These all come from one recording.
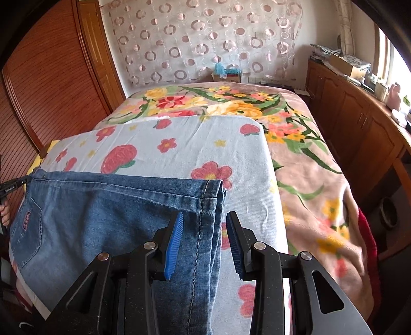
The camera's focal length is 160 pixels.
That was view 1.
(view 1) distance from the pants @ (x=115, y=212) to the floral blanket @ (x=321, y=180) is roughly 616mm
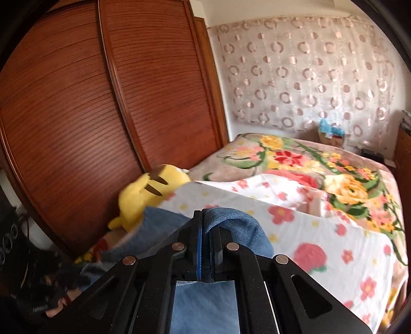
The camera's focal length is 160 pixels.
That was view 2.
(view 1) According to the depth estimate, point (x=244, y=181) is 196mm from the camera.
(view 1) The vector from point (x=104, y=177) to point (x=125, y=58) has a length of 2200mm.
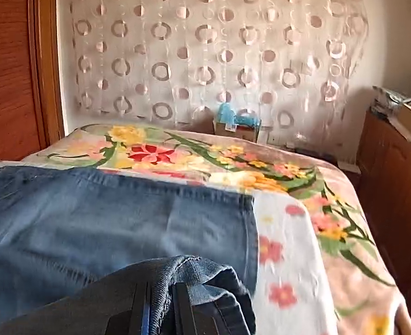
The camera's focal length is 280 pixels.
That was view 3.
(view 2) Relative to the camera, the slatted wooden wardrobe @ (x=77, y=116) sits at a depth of 476mm.
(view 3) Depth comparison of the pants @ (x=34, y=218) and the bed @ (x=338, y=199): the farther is the bed.
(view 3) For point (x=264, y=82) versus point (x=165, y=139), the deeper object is point (x=264, y=82).
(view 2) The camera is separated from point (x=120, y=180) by 718mm.
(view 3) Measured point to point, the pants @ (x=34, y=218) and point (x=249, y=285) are 300mm apart.
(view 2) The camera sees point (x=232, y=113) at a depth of 2151mm.
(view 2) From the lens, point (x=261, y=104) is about 1799mm away.
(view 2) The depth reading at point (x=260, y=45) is 1290mm.
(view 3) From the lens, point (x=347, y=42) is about 1739mm away.
